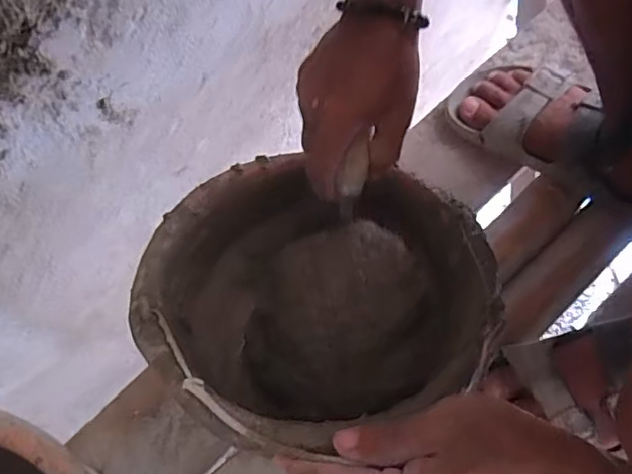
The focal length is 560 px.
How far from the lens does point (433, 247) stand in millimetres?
438

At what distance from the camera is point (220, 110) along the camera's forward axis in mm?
877

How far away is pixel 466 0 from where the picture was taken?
122.2cm

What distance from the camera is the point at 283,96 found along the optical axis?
3.220 feet

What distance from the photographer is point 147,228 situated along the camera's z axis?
1016 mm

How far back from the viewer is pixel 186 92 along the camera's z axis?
78.9cm

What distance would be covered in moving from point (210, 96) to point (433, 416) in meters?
0.652

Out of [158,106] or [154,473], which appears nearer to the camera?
[154,473]

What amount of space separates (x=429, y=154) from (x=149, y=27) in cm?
35.3

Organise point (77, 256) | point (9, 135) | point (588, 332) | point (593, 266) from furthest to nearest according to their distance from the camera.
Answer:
point (77, 256)
point (9, 135)
point (593, 266)
point (588, 332)

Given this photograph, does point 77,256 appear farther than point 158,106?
Yes

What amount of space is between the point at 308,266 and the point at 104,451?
11.84 inches

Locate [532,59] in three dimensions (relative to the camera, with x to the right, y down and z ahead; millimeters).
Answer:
(241, -197, 628)

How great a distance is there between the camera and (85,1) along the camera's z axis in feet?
1.868

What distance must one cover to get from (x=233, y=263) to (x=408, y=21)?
0.232 m

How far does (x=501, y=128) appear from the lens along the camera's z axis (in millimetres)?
568

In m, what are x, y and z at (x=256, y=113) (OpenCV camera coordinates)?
(-0.101, -0.210, 0.960)

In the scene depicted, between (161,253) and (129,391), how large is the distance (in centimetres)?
21.9

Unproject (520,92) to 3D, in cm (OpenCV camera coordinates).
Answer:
(20.8, -14.7, 57.1)

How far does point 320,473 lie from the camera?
0.295 m

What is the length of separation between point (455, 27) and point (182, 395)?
46.38 inches

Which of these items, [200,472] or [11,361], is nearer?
[200,472]

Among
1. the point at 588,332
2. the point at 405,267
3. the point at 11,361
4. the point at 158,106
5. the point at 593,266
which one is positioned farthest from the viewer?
the point at 11,361
